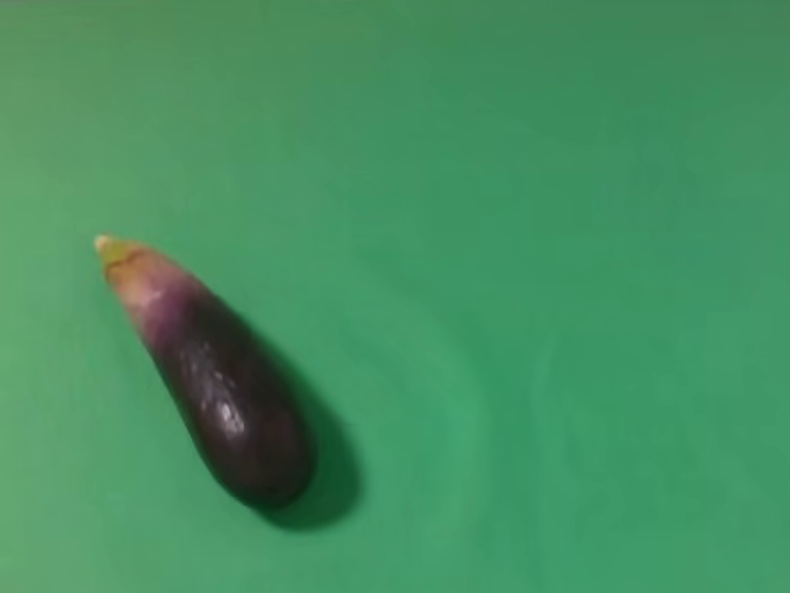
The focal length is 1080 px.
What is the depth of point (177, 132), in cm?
55.2
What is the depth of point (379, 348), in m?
0.480
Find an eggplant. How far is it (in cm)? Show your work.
Position in the image: (239, 406)
Opposite edges: (168, 384), (256, 337)
Apparent size = √((256 - 168)² + (384 - 337)²) = 100 px
Physical size ≈ 3.8 cm
Depth = focal length · physical size / apparent size = 1080 · 3.8 / 100 = 41.0 cm
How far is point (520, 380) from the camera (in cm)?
47.2
